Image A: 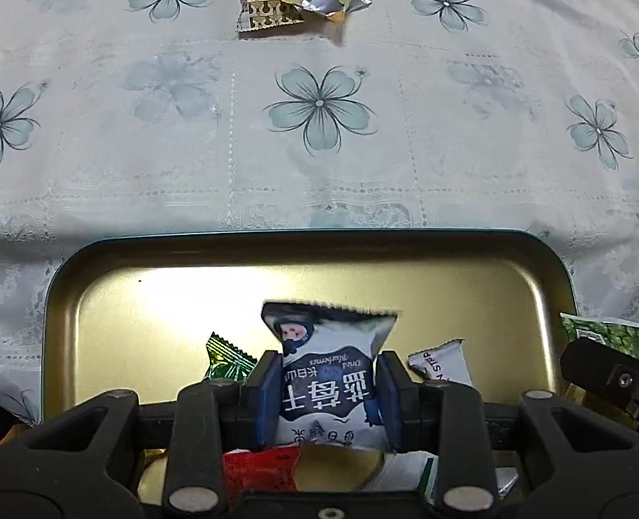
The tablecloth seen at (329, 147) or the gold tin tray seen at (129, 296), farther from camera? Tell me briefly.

the tablecloth

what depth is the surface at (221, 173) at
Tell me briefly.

It's about 29.2 cm away.

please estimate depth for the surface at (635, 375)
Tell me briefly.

12.3 cm, roughly.

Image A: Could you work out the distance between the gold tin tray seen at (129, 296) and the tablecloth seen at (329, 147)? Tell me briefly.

16.0 cm or so.

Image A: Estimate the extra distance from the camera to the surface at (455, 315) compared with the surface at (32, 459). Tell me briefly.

Just about 21.4 cm.

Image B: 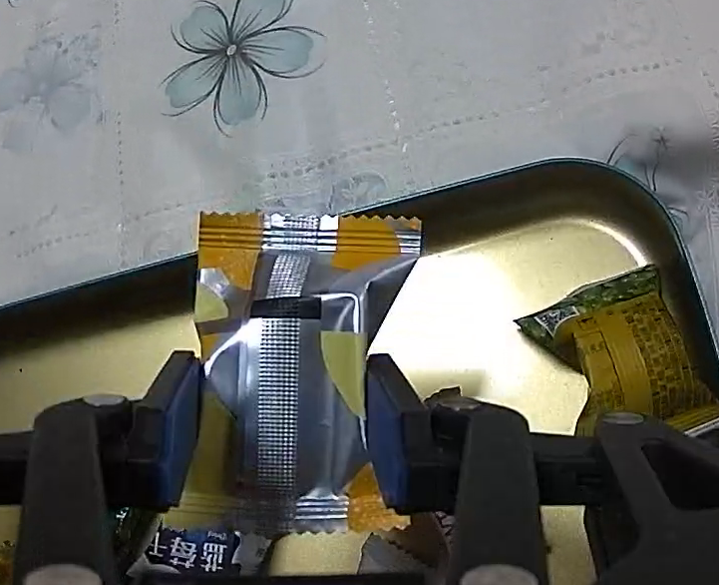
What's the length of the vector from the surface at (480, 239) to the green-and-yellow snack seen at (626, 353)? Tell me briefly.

I'd say 7.2 cm.

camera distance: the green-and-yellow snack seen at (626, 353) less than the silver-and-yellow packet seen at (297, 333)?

no

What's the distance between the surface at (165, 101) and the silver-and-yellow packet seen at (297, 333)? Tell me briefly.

Somewhere around 21.2 cm.

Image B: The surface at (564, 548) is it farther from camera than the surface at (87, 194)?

no

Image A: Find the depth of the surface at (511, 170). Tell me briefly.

About 32.0 cm from the camera.

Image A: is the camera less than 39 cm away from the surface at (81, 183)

yes

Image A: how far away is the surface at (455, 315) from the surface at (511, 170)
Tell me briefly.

About 12.4 cm, straight-line.

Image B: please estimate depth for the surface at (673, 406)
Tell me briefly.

Around 20.7 cm.

